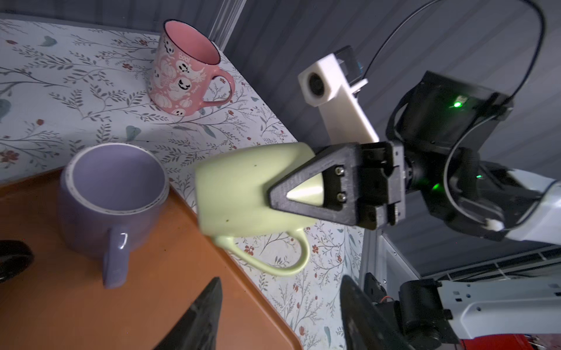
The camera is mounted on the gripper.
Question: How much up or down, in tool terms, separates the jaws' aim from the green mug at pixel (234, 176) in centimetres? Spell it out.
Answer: Up by two centimetres.

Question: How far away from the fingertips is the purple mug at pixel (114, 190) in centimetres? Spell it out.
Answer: Seventeen centimetres.

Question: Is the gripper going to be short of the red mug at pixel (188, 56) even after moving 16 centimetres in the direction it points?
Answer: Yes.

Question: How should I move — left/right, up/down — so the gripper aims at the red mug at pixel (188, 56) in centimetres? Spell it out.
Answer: Left by thirteen centimetres and up by ten centimetres.

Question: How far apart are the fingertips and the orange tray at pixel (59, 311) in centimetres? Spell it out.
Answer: Twenty-two centimetres.

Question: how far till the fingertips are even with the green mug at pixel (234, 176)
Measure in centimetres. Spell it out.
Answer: Seven centimetres.

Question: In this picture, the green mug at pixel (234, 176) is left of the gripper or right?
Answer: Left.

